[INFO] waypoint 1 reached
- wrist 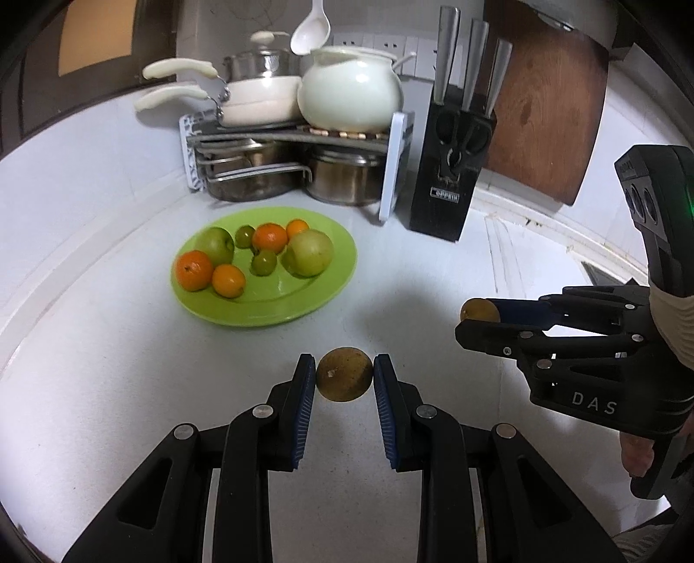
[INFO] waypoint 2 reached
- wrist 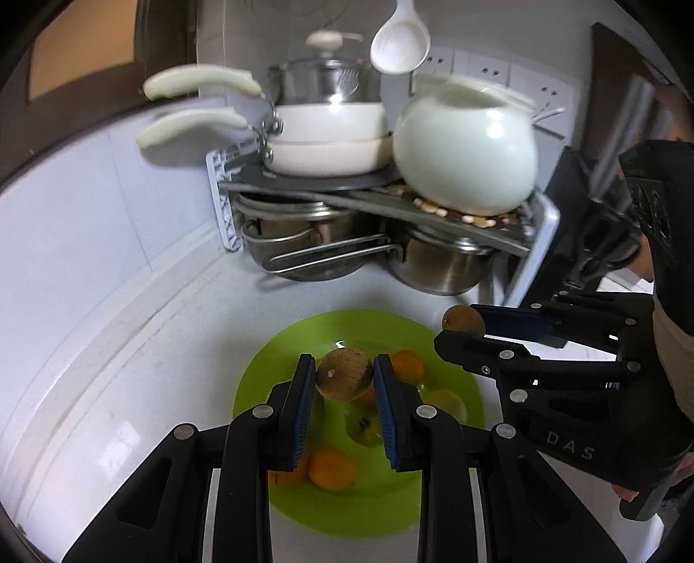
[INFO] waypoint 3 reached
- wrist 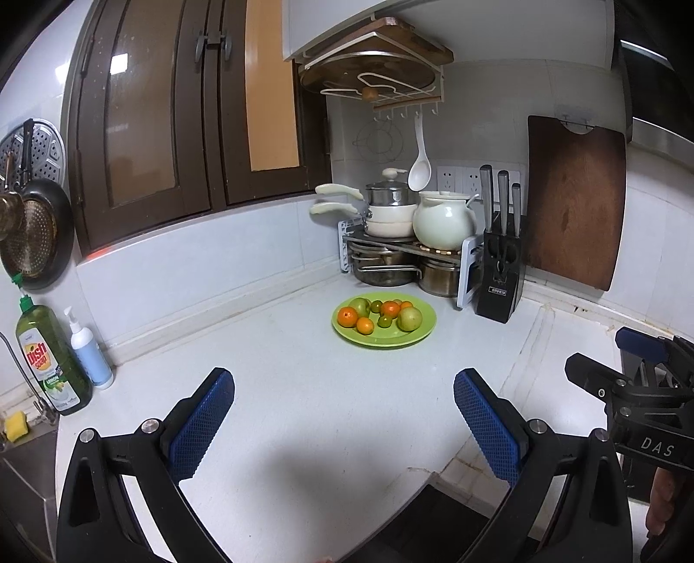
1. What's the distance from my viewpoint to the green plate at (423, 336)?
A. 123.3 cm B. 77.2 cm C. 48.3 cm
C
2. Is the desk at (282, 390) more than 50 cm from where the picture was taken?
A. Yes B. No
B
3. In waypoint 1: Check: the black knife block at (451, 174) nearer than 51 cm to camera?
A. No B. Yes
B
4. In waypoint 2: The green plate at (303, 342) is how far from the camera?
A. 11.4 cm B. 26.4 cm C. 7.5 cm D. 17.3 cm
B
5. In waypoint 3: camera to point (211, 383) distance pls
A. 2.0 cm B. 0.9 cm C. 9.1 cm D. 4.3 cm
C
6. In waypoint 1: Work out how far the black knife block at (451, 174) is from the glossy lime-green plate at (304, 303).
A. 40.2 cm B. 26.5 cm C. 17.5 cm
B
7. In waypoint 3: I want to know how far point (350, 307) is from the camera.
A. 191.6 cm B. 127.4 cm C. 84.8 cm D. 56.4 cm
D
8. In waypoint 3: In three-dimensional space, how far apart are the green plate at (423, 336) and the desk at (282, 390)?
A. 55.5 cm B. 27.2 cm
B
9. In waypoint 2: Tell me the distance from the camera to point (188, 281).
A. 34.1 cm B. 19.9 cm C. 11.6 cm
A
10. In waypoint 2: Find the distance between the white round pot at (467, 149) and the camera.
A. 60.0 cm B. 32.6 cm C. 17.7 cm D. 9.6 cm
C
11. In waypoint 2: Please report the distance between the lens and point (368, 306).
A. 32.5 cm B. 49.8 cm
A
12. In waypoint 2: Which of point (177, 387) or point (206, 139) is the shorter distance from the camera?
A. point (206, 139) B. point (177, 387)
B
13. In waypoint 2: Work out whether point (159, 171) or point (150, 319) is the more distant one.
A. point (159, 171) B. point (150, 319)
B
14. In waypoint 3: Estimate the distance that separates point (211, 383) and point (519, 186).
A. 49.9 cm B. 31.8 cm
A
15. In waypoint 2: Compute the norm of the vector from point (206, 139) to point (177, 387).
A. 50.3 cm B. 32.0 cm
B
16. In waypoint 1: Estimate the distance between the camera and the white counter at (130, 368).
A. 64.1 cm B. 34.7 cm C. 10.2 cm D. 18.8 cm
D
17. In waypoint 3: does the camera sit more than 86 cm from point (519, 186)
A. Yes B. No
B
